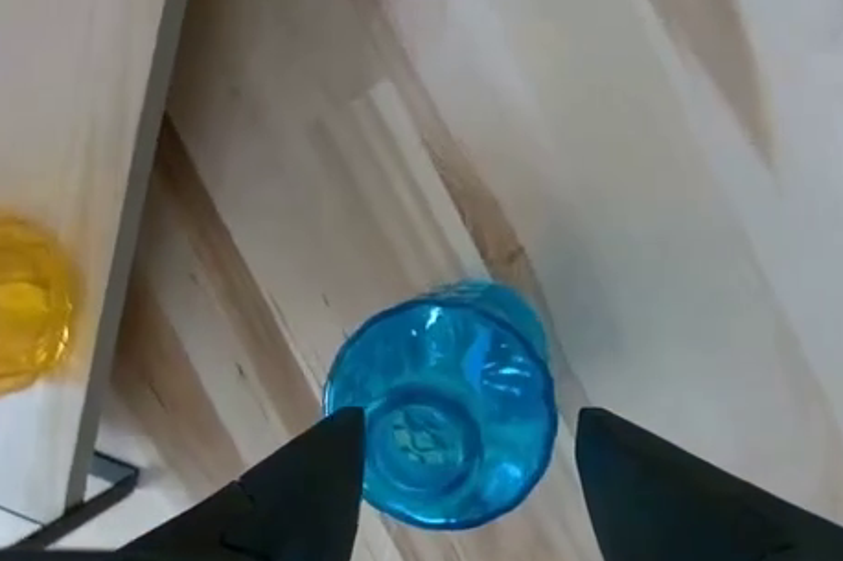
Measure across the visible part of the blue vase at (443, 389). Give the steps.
Physical size ≈ 5.7 cm
Opposite edges: (402, 302), (503, 513)
Apparent size = √((503 - 402)² + (513 - 302)²) = 234 px
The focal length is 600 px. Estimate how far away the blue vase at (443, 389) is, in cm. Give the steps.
Depth = focal length · physical size / apparent size = 600 · 5.7 / 234 = 14.6 cm
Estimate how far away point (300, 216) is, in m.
0.241
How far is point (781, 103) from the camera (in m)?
0.206
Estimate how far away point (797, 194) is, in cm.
20.9
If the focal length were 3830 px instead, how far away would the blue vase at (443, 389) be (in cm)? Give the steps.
Depth = focal length · physical size / apparent size = 3830 · 5.7 / 234 = 93.3 cm
